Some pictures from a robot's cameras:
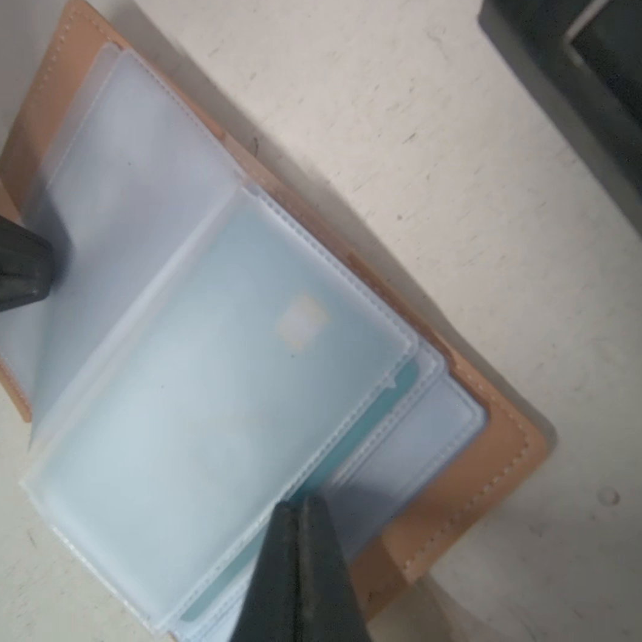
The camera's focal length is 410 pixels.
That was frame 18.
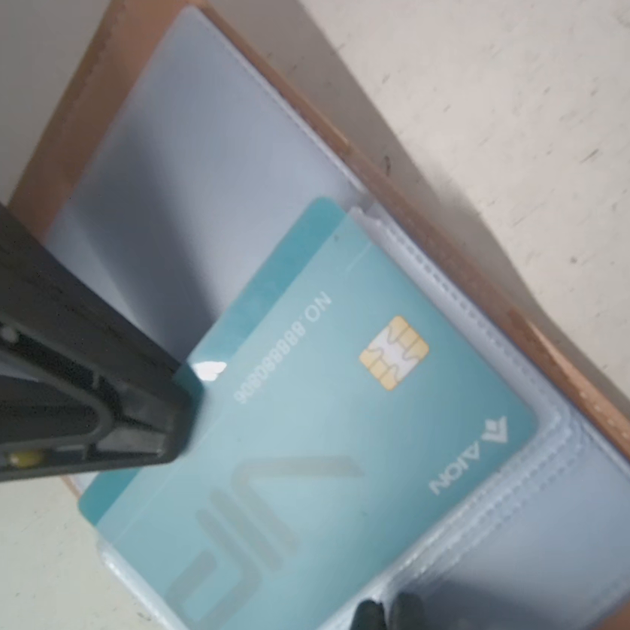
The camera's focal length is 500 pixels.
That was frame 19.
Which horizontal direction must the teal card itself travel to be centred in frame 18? right
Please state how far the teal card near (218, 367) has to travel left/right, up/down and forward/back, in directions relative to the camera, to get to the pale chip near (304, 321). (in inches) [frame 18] right: 0.8, then up: 0.4, then back: 0.2
